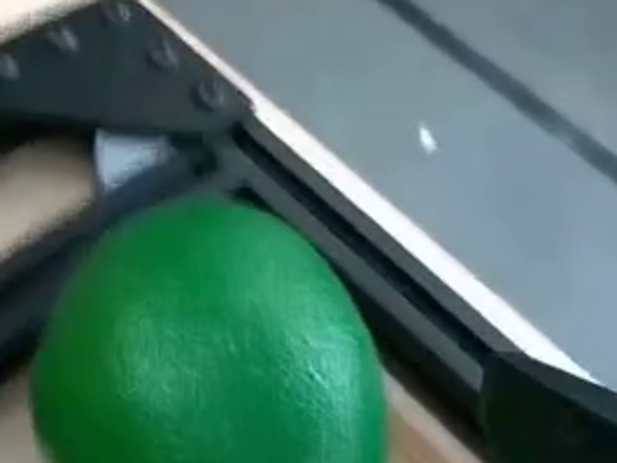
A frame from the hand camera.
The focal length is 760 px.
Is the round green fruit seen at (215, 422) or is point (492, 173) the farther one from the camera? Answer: point (492, 173)
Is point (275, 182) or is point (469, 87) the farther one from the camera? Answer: point (469, 87)
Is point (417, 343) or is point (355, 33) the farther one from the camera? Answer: point (355, 33)
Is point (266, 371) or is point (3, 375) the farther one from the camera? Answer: point (3, 375)
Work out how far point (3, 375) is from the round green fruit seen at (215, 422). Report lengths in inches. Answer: 2.9 in
